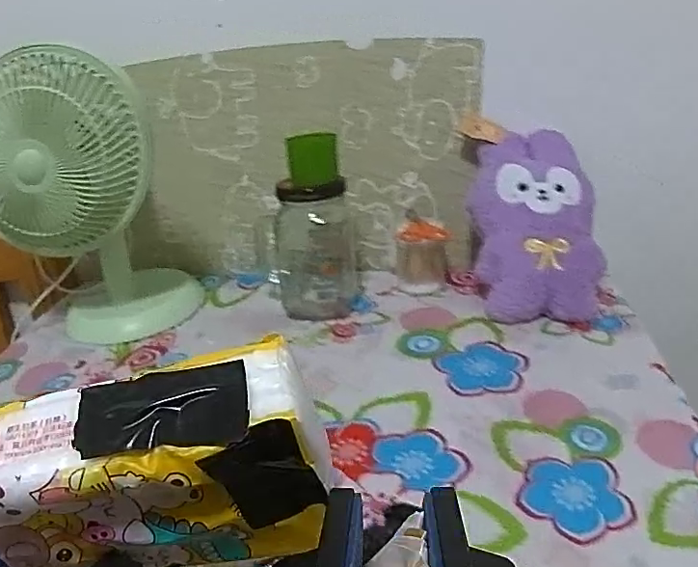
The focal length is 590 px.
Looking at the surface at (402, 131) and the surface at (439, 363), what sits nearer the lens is the surface at (439, 363).
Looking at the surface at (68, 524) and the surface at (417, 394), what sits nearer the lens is the surface at (68, 524).
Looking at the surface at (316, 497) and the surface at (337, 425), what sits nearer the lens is the surface at (316, 497).
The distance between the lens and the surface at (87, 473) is 9.4 centimetres.
